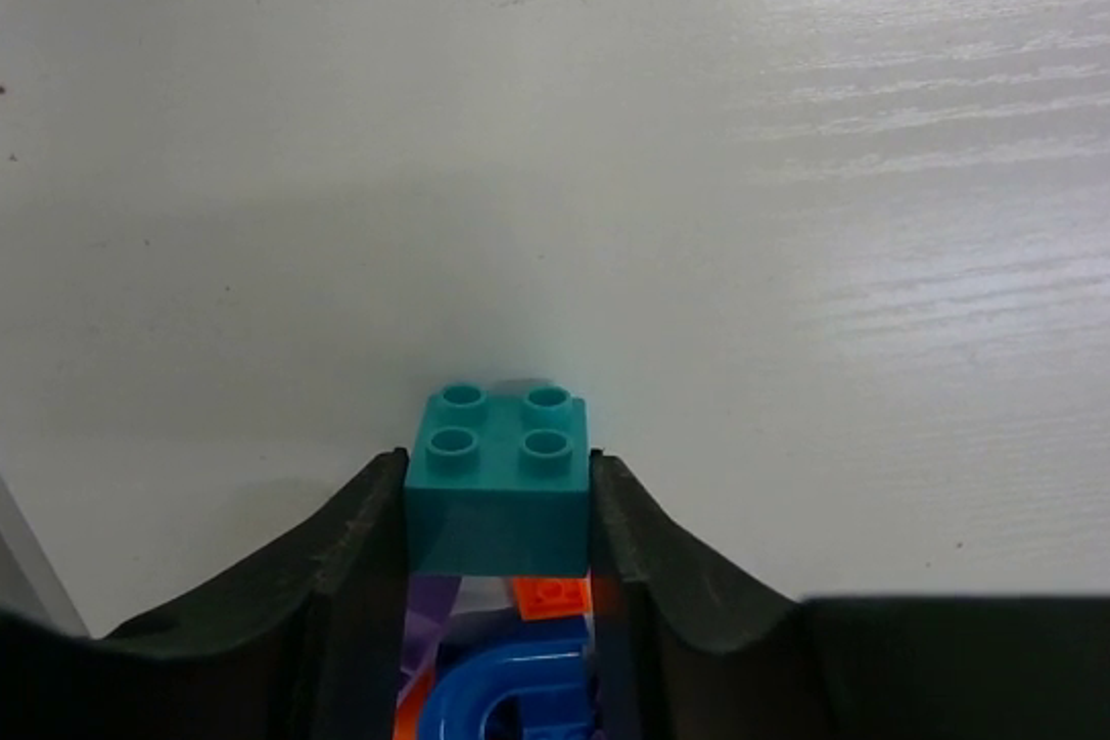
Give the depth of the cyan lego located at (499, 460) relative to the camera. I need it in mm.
About 136 millimeters.
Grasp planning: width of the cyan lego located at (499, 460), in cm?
About 2.9 centimeters.
